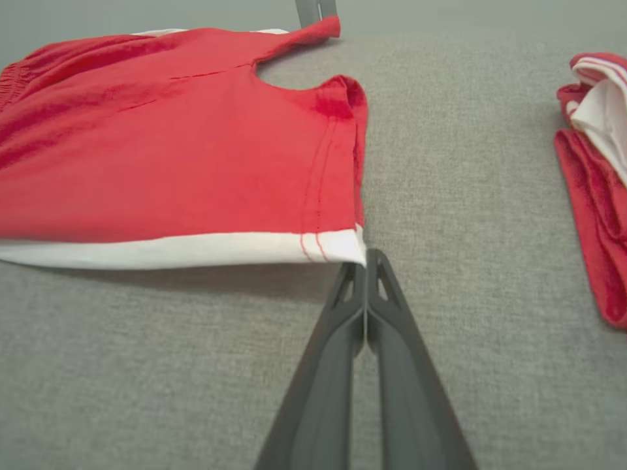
In terms of distance to the camera, between the surface at (482, 266) and the surface at (194, 96) the larger belongs to the surface at (194, 96).
The surface at (559, 361) sits 100 mm from the camera.
Comparing how far the surface at (518, 320) and the surface at (482, 175) are from the camera, the farther is the surface at (482, 175).
Seen from the camera, the surface at (601, 363) lies at a depth of 97 mm.
